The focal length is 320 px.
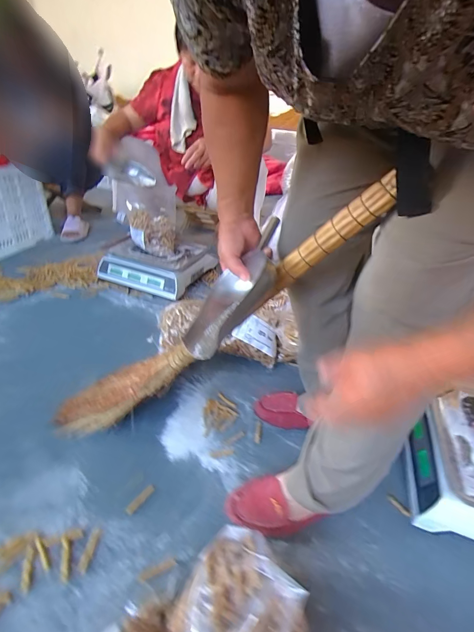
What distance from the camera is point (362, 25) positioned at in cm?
16.8

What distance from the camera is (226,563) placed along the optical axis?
0.428 m

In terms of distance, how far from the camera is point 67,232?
57.91 inches

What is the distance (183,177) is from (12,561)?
47.34 inches

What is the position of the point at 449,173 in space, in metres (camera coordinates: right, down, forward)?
(0.218, -0.148, 0.334)

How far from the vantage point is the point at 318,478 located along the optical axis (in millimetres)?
523

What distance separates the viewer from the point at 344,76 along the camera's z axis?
19.8 cm

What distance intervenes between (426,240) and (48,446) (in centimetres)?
72.6

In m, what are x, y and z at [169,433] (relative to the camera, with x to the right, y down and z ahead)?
(-0.145, 0.246, 0.688)

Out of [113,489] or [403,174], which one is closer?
[403,174]

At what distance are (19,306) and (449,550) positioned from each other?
1.234 m

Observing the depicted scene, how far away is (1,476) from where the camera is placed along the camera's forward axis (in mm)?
573

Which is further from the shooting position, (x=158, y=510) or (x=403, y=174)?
(x=158, y=510)

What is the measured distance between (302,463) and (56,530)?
42.1 cm

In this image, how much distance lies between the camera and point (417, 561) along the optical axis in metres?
0.551

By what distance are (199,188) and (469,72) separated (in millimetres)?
1232

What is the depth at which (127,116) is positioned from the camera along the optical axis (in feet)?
4.112

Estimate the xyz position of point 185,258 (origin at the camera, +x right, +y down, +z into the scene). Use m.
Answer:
(-0.192, -0.212, 1.149)

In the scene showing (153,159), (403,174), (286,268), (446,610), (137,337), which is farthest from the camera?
(153,159)

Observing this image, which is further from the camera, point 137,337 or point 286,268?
point 137,337

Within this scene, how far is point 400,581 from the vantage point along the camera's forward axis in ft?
1.713

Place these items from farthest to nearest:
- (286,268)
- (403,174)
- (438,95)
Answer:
(286,268), (403,174), (438,95)

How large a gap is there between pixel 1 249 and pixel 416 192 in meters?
1.536
